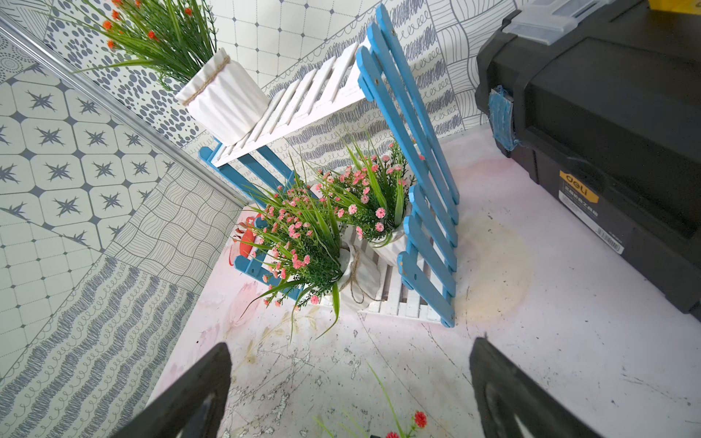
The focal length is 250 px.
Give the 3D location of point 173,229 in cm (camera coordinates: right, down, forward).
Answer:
(-53.6, 4.2, 76.0)

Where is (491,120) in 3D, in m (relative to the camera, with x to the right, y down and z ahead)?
(0.203, -0.124, 0.345)

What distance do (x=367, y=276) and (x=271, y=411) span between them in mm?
269

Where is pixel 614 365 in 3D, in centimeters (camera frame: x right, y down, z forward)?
(25.4, 13.4, 23.3)

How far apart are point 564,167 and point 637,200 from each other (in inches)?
2.75

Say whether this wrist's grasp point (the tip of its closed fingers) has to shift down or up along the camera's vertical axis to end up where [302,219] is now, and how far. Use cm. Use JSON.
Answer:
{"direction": "up", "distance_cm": 4.4}

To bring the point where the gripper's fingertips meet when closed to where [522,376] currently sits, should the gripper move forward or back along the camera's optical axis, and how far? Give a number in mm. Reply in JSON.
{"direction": "back", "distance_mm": 23}

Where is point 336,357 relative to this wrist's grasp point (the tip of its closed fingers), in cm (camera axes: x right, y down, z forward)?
(-1.8, 16.3, 30.0)

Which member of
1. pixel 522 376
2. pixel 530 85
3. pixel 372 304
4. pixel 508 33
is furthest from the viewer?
pixel 372 304

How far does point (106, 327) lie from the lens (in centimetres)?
60.8

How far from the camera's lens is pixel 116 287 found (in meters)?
0.63

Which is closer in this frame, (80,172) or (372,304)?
(372,304)

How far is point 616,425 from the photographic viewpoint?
21.5cm

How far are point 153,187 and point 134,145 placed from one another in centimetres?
12.1

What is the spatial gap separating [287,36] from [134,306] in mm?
735

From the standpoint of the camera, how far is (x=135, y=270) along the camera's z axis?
668 millimetres

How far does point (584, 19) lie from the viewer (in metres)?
0.24

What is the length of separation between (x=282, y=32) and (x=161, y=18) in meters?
0.24

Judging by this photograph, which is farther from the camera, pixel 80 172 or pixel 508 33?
pixel 80 172

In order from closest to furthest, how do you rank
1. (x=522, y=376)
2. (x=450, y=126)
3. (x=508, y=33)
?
(x=522, y=376), (x=508, y=33), (x=450, y=126)

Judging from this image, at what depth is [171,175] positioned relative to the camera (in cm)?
78.0

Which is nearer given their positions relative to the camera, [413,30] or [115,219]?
[413,30]

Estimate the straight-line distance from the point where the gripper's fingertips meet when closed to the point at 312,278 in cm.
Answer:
22.3

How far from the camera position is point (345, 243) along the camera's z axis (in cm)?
37.9

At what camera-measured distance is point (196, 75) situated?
276 millimetres

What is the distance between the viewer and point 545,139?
268mm

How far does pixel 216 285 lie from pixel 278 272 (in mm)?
510
